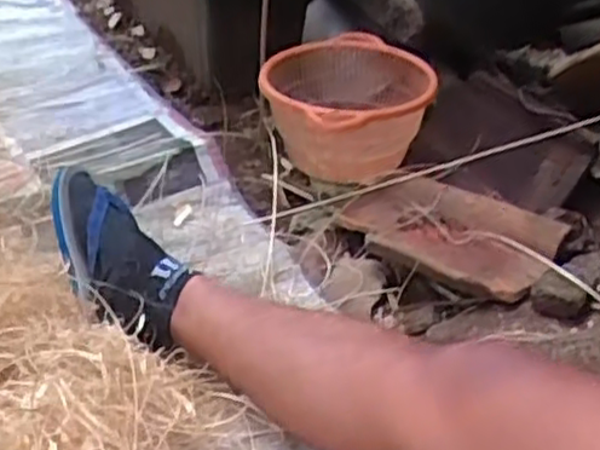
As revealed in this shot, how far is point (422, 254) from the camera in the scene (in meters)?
0.997

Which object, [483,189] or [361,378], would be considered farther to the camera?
[483,189]

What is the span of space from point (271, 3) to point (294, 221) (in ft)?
1.133

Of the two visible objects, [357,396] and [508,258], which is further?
[508,258]

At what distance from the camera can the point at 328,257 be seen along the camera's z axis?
1060mm

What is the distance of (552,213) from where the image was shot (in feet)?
3.543

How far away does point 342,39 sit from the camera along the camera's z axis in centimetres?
127.0

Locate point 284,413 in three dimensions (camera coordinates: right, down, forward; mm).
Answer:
(-15, 181, 805)

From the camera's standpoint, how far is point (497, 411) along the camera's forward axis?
601 mm

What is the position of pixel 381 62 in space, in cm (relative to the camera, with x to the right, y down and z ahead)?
(12.8, -25.6, 130.9)

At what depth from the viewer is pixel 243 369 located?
82.8 centimetres

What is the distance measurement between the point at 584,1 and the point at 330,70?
0.408 m

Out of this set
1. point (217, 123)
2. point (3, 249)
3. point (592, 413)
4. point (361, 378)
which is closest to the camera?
point (592, 413)

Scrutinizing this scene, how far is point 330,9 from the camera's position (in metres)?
1.298

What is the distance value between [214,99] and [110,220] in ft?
1.462

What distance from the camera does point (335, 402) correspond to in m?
0.764

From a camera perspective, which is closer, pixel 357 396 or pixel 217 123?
pixel 357 396

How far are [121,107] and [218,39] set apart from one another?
194 millimetres

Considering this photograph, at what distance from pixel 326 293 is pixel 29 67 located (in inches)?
28.00

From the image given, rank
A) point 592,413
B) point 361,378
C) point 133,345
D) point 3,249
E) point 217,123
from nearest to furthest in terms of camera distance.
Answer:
point 592,413
point 361,378
point 133,345
point 3,249
point 217,123

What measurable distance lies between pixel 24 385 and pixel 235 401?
194mm

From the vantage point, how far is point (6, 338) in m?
0.782

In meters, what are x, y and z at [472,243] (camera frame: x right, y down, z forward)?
(0.212, 0.023, 1.019)
